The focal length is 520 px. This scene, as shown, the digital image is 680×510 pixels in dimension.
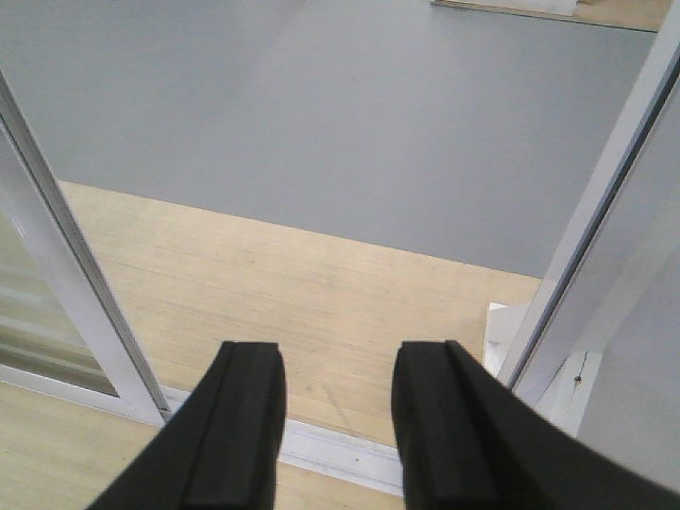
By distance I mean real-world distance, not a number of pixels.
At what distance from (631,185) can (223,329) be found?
101.0 cm

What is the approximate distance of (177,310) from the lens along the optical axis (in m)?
1.276

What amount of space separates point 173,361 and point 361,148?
907 mm

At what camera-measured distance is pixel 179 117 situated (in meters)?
1.838

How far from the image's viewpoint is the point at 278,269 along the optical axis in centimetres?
136.5

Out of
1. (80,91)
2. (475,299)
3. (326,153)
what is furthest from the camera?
(80,91)

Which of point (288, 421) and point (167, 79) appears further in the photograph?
point (167, 79)

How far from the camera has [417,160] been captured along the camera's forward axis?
169.5cm

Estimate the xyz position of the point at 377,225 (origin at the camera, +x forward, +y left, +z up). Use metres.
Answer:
(1.486, -0.102, 0.039)

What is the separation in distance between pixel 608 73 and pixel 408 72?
0.771 m

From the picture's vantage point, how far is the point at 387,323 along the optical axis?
125.6 centimetres

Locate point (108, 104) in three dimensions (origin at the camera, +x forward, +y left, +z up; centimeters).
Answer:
(189.2, 82.6, 48.1)

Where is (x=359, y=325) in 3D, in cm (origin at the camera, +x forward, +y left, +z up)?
(125.1, -4.3, -20.4)

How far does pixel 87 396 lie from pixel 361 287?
0.650 meters

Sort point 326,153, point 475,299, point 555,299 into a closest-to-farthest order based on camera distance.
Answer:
point 555,299 → point 475,299 → point 326,153

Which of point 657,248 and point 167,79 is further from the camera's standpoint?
point 167,79

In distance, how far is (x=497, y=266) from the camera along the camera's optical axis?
139.1 centimetres

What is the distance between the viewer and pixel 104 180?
1.609 meters

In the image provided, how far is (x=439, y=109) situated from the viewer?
1896mm

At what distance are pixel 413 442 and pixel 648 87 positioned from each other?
384 millimetres

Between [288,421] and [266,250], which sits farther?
[266,250]

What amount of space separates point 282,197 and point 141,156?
0.495 m

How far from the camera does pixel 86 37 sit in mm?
2213
